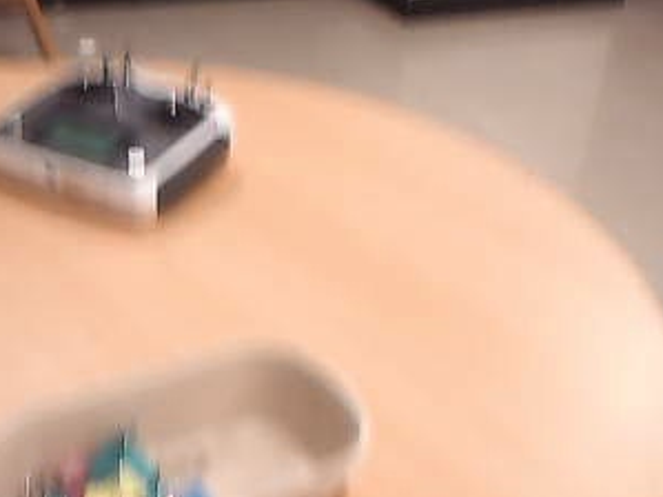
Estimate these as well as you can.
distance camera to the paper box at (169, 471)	54.8 centimeters
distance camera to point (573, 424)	61.2 centimeters
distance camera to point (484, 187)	86.6 centimeters
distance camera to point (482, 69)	334.4 centimeters
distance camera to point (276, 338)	66.3 centimeters
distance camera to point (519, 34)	367.3 centimeters
